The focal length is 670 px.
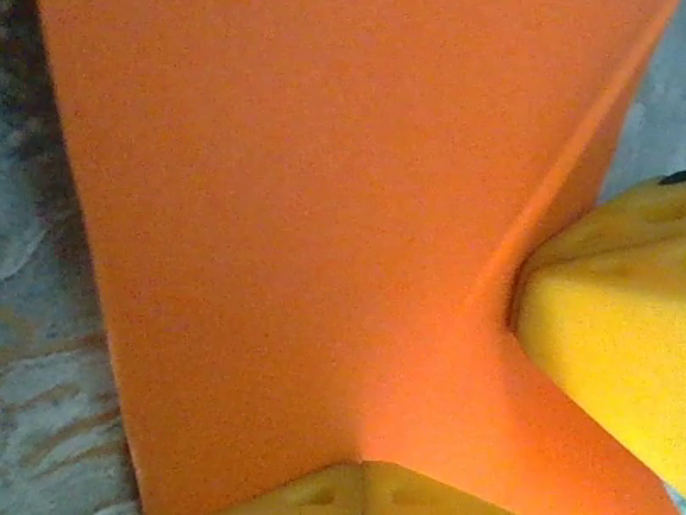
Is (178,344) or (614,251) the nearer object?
(178,344)

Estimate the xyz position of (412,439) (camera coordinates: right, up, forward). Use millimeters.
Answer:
(11, -28, 101)

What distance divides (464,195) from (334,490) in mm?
42

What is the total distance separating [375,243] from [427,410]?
0.114ft

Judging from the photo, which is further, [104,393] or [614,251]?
[614,251]

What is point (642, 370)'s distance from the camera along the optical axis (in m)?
0.096

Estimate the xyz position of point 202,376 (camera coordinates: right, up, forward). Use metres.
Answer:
(-0.014, -0.012, 0.065)

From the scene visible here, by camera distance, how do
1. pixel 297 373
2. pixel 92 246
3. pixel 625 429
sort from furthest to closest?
pixel 625 429, pixel 297 373, pixel 92 246

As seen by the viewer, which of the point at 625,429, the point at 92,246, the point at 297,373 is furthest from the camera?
the point at 625,429

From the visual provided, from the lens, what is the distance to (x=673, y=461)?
3.80 inches

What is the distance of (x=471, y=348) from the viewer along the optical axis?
106 mm

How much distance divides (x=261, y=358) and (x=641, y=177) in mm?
104

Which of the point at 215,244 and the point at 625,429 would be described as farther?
the point at 625,429

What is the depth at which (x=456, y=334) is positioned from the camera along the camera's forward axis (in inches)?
3.96

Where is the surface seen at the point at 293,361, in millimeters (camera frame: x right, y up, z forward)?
(-5, -12, 75)

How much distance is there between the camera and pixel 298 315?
0.239 feet

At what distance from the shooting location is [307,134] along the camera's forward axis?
6.5 cm

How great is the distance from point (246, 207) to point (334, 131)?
1.3 cm

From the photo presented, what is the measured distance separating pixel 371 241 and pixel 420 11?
2.6 cm

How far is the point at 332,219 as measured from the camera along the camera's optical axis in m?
0.072

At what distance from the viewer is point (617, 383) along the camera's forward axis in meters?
0.100

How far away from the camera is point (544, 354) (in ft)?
0.360

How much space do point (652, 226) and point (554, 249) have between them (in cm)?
1.7
